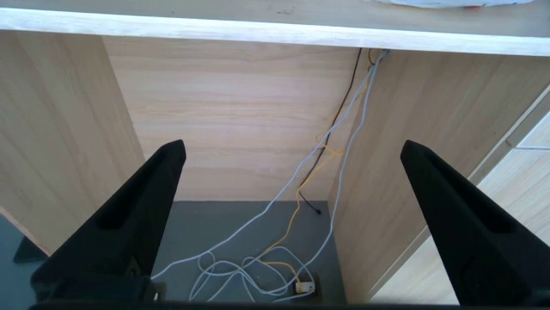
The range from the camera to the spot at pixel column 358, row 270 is 97.0 cm.
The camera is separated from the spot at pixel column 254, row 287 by 108.5 cm.
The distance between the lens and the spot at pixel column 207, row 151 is 106.5 cm.
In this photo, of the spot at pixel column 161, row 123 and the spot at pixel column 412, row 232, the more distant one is the spot at pixel column 161, row 123.
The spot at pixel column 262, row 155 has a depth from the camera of 109.5 cm.
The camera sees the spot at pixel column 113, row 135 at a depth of 82.9 cm.
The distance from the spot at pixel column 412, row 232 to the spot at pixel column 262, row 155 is 59.8 cm.
